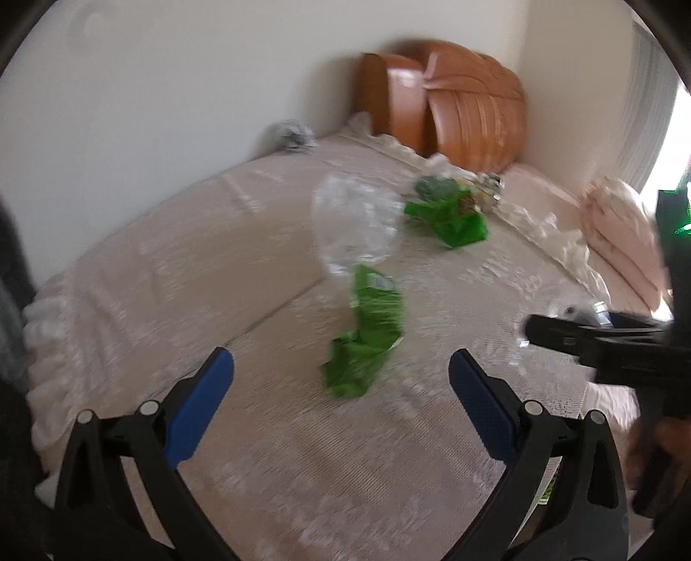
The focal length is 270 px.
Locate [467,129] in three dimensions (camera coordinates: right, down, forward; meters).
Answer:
(0.374, -0.446, 0.626)

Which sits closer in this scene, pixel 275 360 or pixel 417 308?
pixel 275 360

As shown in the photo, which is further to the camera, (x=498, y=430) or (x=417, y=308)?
(x=417, y=308)

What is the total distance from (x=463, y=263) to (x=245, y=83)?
0.43 metres

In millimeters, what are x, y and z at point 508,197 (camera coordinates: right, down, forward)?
(759, -378, 983)

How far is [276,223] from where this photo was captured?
307 mm

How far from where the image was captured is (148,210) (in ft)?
1.09

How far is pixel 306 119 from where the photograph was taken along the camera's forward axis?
451mm

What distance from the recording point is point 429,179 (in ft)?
0.99

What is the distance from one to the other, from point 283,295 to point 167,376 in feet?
0.43

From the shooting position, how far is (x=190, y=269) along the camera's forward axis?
0.848 feet

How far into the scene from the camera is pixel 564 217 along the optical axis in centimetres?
96.1

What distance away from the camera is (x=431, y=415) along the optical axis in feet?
0.57

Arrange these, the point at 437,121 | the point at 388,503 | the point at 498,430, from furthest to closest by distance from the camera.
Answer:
the point at 437,121 > the point at 388,503 > the point at 498,430

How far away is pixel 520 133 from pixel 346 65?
1.24 metres

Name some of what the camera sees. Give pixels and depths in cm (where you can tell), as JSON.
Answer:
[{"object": "clear plastic bag", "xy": [354, 225]}, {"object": "brown headboard", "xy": [454, 108], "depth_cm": 55.3}, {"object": "crumpled green wrapper", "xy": [367, 332], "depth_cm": 19.4}, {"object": "pale bedspread", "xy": [215, 268], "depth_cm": 26.0}]

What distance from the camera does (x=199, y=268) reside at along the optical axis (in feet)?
0.85

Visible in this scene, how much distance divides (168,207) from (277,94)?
0.885 feet
